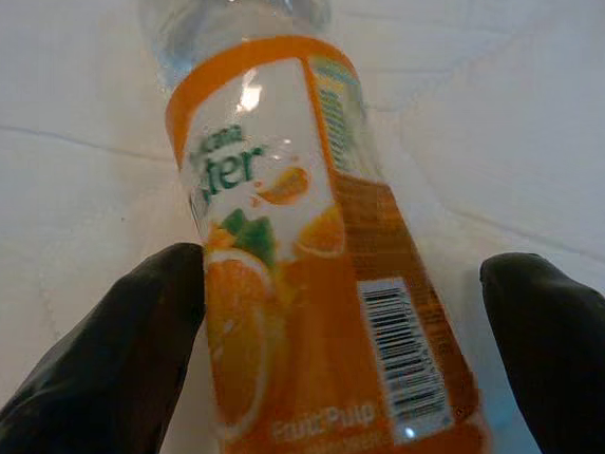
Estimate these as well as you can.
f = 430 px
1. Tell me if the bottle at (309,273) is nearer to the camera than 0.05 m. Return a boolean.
false
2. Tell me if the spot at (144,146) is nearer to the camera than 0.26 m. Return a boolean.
true
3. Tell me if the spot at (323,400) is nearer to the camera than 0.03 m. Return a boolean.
false
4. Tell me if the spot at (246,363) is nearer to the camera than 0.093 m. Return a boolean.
true
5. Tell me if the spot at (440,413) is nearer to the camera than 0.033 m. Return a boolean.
false
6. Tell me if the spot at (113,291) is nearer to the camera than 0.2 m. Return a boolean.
true
